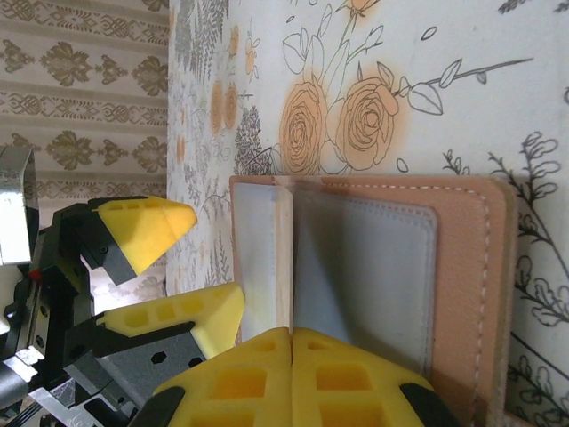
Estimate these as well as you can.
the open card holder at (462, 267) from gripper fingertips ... 0.05 m.
